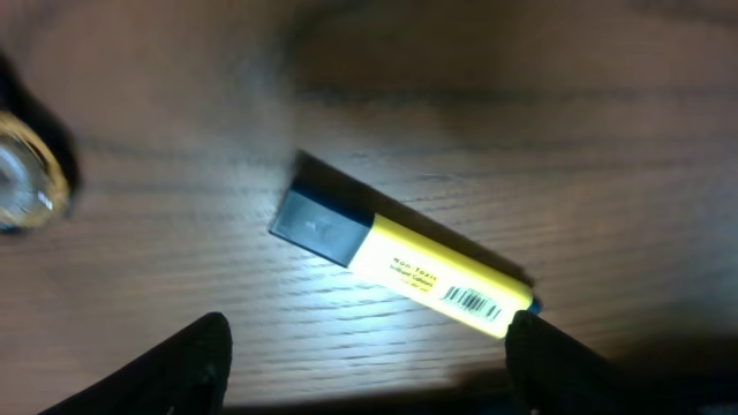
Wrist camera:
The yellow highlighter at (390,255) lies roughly 0.05 m from the fingertips.
